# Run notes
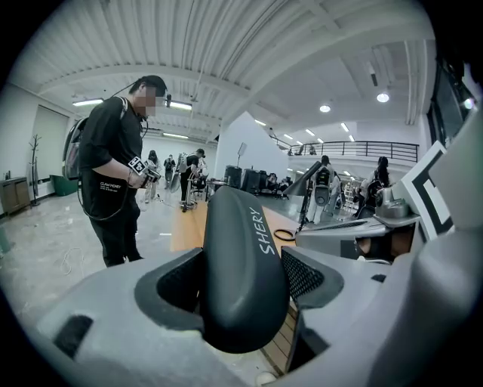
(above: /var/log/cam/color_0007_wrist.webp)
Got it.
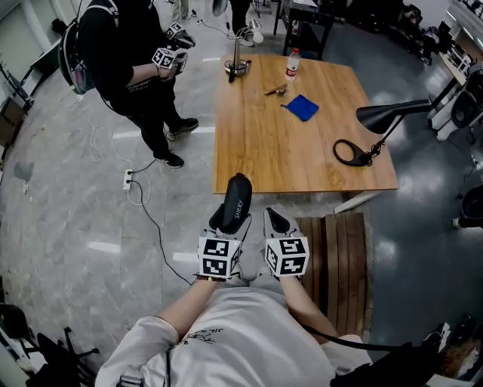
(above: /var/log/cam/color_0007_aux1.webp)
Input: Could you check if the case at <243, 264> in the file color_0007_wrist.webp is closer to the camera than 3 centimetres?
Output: no
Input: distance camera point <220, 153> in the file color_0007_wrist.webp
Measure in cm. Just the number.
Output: 350
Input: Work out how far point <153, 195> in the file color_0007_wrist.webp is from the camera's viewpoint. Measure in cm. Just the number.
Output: 302
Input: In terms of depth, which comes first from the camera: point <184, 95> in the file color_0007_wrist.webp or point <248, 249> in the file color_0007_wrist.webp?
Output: point <248, 249> in the file color_0007_wrist.webp
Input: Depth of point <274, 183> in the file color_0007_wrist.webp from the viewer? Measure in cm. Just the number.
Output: 488
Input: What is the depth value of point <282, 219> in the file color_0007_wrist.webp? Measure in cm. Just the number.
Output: 103
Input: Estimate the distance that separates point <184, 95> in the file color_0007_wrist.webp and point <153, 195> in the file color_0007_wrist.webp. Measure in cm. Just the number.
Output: 299
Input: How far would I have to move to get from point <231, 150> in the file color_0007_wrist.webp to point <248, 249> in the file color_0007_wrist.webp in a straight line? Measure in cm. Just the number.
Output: 394
